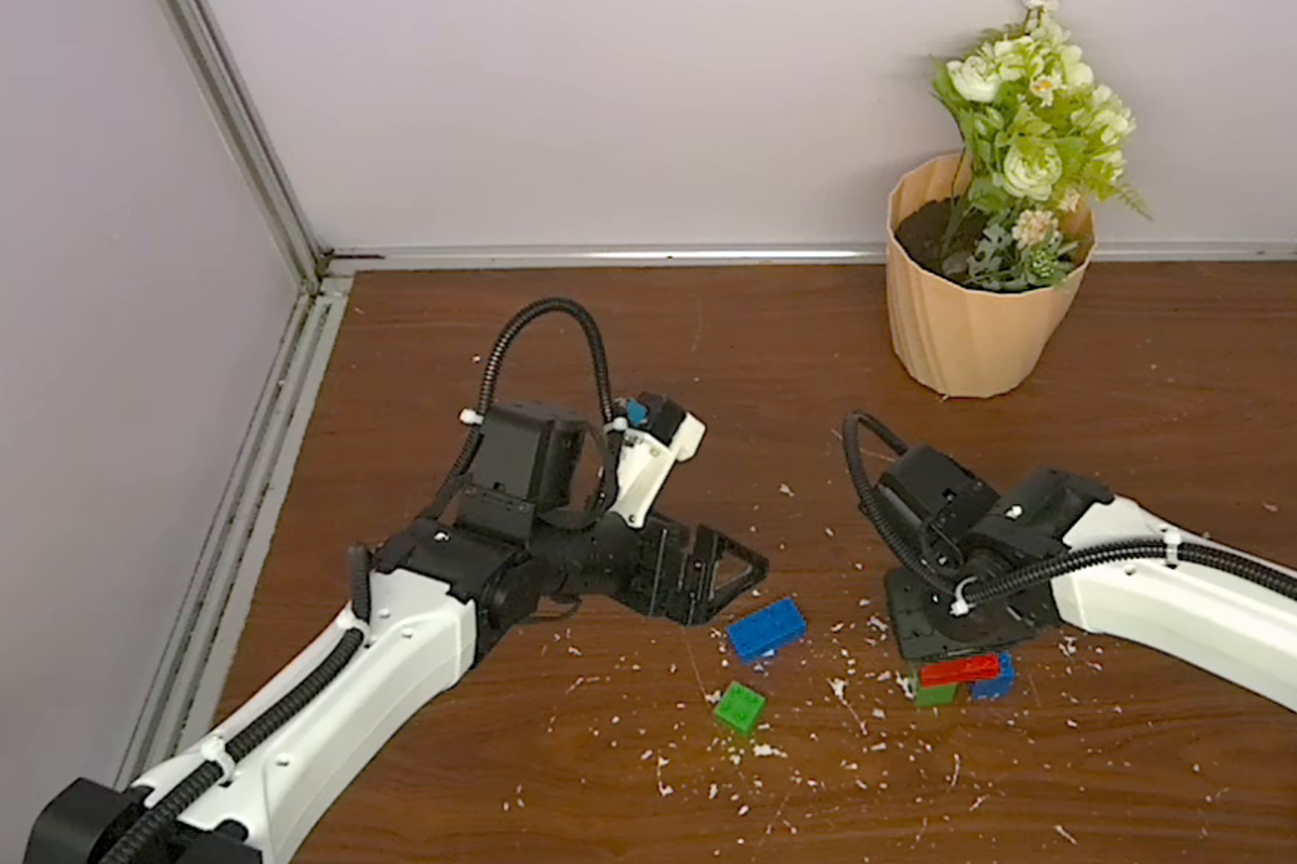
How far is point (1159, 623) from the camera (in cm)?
54.9
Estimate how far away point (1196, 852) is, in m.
0.825
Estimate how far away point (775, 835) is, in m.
0.838
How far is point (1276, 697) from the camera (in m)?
0.516
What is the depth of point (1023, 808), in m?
0.848
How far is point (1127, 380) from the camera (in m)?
1.126
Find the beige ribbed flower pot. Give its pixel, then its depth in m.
(958, 340), 1.003 m
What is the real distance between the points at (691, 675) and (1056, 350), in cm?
49.1
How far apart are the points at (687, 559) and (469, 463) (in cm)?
15.9
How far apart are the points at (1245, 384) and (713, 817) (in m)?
0.705
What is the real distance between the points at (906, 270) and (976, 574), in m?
0.429
